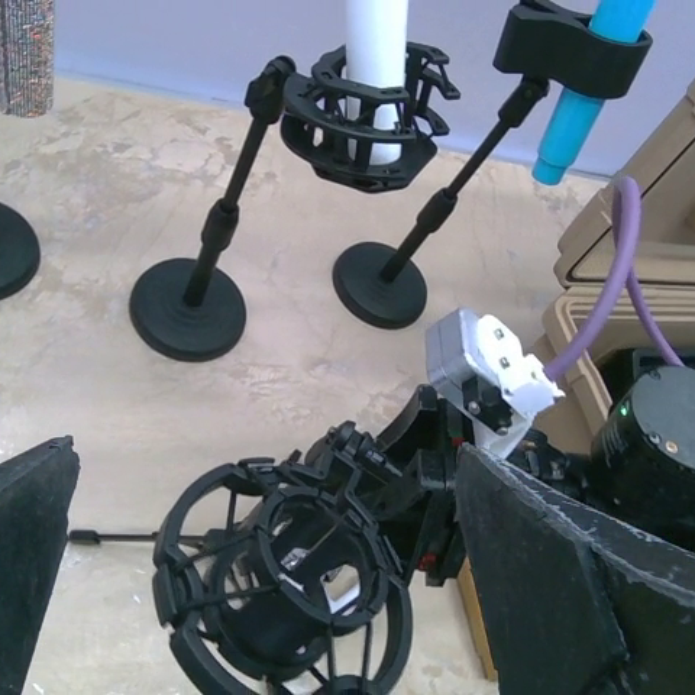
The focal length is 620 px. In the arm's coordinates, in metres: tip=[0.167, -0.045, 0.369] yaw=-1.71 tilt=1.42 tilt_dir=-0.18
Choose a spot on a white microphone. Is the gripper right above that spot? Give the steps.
White microphone: at (20, 78)
Going straight down, the gripper lands at: (128, 649)
Offset right in the image ~ -0.133 m
Offset up in the image ~ 0.306 m
Image right, in the arm's axes = (cos(yaw), sin(yaw)) = (cos(-1.71), sin(-1.71)) = (-0.139, -0.990)
Image up, in the arm's axes = (-sin(yaw), cos(yaw)) = (0.990, -0.139)
Move = offset right * image right + offset up * image up = -0.133 * (-0.139, -0.990) + 0.306 * (0.990, -0.139) = (0.321, 0.089) m
Target = tip + move = (0.167, -0.045) + (0.321, 0.089) = (0.488, 0.044) m
Length of the move = sqrt(0.321**2 + 0.089**2) = 0.333 m
Lined up (within 0.02 m)? 0.333 >= 0.02, so no
